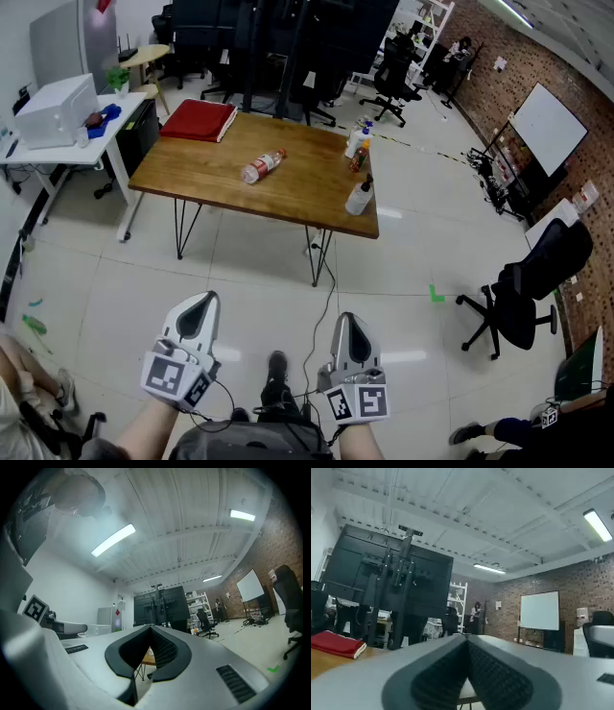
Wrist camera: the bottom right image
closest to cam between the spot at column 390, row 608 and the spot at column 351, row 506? the spot at column 390, row 608
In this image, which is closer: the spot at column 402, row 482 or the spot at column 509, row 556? the spot at column 402, row 482
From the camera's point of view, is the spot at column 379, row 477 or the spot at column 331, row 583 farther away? the spot at column 379, row 477
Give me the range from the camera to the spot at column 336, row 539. 363 centimetres
